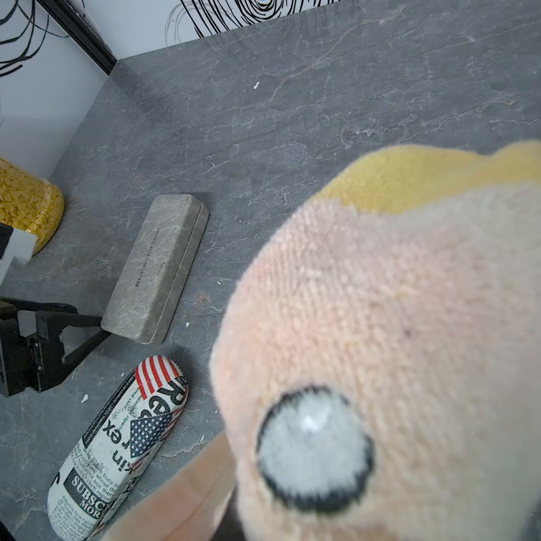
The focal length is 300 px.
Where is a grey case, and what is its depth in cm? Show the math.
Position in the image: (141, 307)
Edge pixels: (129, 338), (185, 194)
Apparent size = √((185 − 129)² + (338 − 194)²) = 155 px
Actual size ≈ 16.2 cm
Depth = focal length × actual size ÷ apparent size = 300 × 16.2 ÷ 155 = 31.4 cm
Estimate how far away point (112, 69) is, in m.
0.702
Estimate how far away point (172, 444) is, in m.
0.281
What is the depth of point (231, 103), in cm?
44.2
